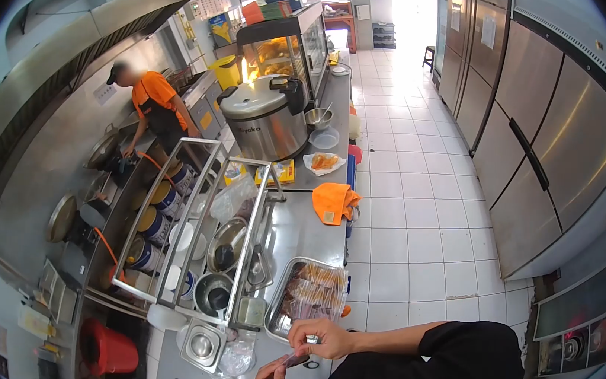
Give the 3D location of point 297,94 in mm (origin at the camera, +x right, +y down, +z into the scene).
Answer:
(-26, -428, 970)

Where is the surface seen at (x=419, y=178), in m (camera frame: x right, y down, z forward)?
(1.131, -0.116, 2.023)

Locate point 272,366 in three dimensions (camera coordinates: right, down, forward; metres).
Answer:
(-0.057, 0.319, 0.320)

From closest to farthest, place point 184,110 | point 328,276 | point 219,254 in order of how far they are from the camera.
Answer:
1. point 328,276
2. point 219,254
3. point 184,110

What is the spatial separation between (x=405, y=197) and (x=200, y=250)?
170.4cm

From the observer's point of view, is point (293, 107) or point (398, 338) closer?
point (398, 338)

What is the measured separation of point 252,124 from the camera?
101.7cm

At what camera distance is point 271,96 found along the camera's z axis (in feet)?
3.42

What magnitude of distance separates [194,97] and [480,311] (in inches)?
137.40

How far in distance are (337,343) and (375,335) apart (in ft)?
0.28

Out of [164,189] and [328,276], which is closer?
[328,276]

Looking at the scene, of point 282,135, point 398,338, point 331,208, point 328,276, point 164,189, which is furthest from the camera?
point 164,189

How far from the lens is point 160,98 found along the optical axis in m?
1.41

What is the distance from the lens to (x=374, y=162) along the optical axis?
7.239 feet

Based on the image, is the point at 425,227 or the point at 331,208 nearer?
the point at 331,208

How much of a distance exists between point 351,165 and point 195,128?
1240 mm

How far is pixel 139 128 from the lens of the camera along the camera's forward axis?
1.53 meters

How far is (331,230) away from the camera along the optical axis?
2.982 ft

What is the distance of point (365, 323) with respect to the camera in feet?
4.37

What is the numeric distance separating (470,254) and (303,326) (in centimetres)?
175.8

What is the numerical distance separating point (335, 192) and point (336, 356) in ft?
2.21

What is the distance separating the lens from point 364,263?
5.253 ft

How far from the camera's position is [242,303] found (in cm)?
68.4
